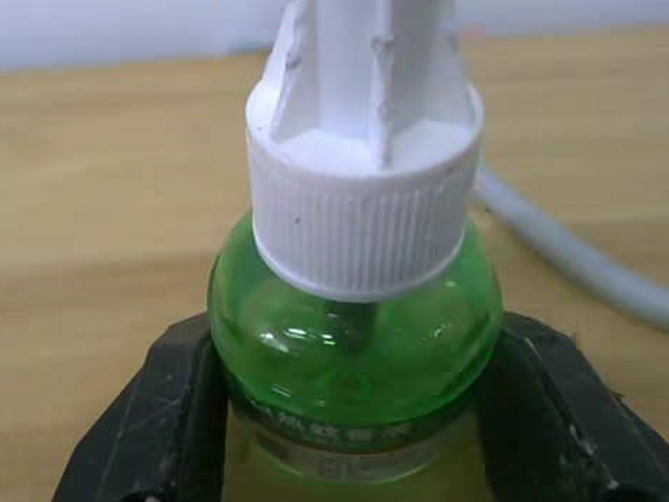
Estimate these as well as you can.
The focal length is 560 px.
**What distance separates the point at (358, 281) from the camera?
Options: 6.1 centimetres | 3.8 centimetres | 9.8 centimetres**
6.1 centimetres

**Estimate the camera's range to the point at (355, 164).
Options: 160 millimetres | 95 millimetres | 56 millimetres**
56 millimetres

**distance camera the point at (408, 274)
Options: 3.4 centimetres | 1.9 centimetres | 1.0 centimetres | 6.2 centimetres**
6.2 centimetres

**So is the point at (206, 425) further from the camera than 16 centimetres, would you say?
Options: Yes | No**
No

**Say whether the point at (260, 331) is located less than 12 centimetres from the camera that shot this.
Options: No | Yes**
Yes

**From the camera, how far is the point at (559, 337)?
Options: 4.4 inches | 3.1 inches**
3.1 inches

